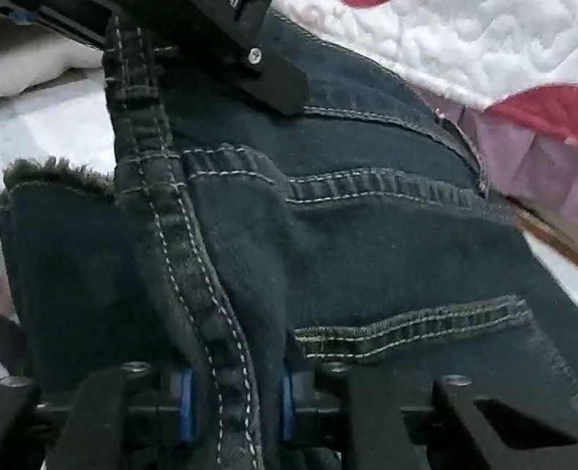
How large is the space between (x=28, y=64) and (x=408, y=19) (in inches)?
10.88

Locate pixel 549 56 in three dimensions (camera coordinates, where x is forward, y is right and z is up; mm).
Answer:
(290, 160, 105)

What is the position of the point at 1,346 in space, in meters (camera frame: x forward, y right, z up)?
(0.196, -0.116, -0.046)

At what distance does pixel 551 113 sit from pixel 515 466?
0.952 ft

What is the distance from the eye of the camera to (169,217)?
0.424 ft

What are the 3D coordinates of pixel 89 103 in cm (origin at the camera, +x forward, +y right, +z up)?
(35.2, -13.7, 9.2)

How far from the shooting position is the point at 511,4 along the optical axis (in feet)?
0.973

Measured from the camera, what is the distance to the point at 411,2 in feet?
1.146

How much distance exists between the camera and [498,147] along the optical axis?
0.332 m

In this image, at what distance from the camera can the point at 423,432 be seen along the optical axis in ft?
0.281

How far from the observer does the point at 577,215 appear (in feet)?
1.006

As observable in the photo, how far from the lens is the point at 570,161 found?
0.979ft

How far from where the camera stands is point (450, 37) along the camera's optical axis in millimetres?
336

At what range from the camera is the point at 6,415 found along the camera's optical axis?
72mm
